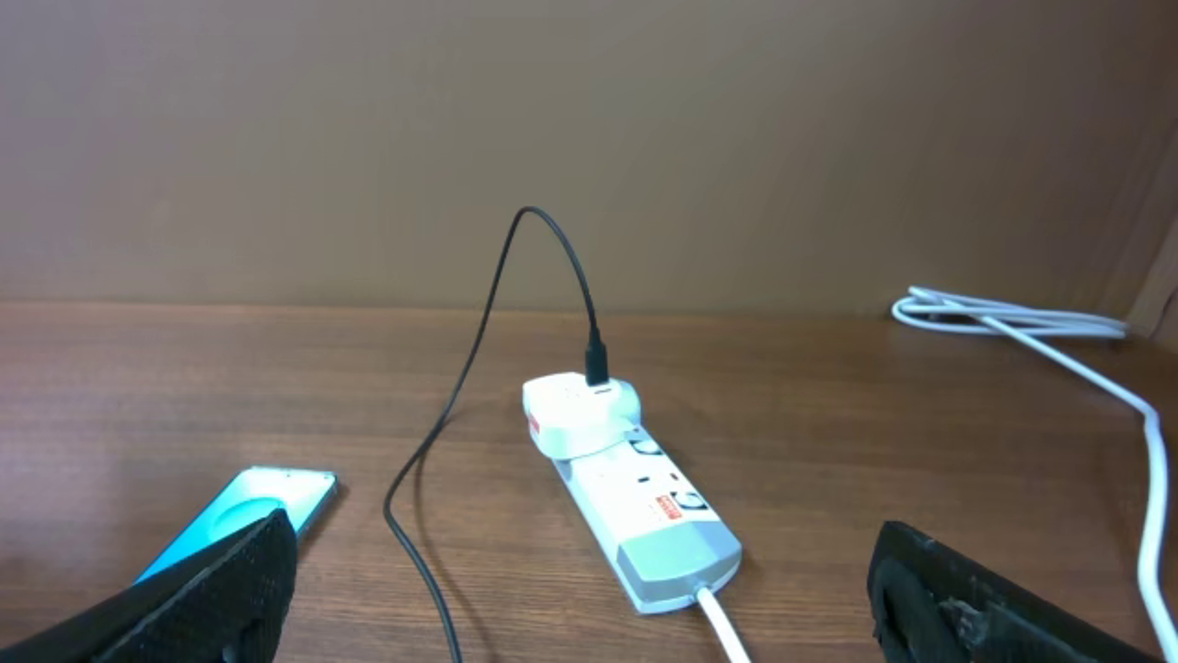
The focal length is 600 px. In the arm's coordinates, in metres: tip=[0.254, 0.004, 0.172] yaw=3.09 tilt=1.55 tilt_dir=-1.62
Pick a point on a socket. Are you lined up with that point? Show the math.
Socket: pixel (635, 507)
Where the gripper would land if lowered vertically: below the picture
Offset right in the picture ≈ 0.029 m
Offset up in the picture ≈ 0.189 m
Picture right, in the arm's axes = (cos(yaw), sin(yaw)) = (cos(3.09), sin(3.09)) = (-0.999, 0.052)
Picture up, in the arm's axes = (-sin(yaw), cos(yaw)) = (-0.052, -0.999)
Move = offset right × picture right + offset up × picture up = 0.029 × (-0.999, 0.052) + 0.189 × (-0.052, -0.999) = (-0.039, -0.187) m
Target = tip + move = (0.254, 0.004) + (-0.039, -0.187) = (0.215, -0.183) m
Length of the move = √((-0.039)² + (-0.187)²) = 0.191 m
Lined up (within 0.02 m)? 0.191 ≥ 0.02, so no
